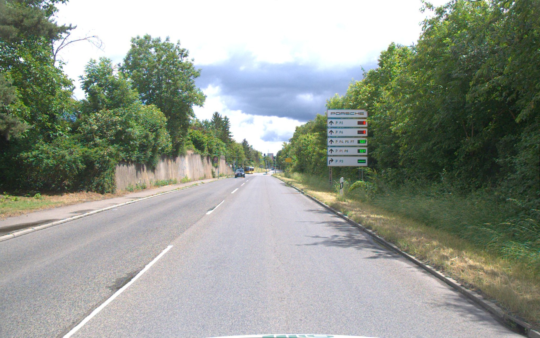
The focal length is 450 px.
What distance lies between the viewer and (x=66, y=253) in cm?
878

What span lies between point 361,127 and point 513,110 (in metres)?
14.4

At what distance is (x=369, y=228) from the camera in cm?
1123

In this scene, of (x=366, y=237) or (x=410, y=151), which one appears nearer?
(x=366, y=237)

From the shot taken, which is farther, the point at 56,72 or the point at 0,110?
the point at 56,72

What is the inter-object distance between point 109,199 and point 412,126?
15.0 metres

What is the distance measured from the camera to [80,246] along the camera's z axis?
30.7ft

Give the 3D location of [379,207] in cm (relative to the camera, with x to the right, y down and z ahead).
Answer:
(380, 142, 1647)

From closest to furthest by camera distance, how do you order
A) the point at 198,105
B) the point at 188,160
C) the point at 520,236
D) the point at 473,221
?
the point at 520,236 < the point at 473,221 < the point at 198,105 < the point at 188,160

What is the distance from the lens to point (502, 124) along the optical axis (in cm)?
1508

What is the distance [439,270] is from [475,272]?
0.62m

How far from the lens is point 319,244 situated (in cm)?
909

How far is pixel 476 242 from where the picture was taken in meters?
9.34

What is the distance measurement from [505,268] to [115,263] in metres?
6.20

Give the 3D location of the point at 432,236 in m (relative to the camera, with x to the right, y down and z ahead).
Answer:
(3.45, 1.45, 9.89)

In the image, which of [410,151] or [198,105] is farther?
[198,105]

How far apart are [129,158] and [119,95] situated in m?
4.23

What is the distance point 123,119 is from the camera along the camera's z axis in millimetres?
24793

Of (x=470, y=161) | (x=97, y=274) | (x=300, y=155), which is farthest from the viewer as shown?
(x=300, y=155)

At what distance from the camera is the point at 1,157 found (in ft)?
71.5

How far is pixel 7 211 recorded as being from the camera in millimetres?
15736

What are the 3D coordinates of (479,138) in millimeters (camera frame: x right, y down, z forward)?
(7110, -909, 15722)

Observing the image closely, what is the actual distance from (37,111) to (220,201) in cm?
920
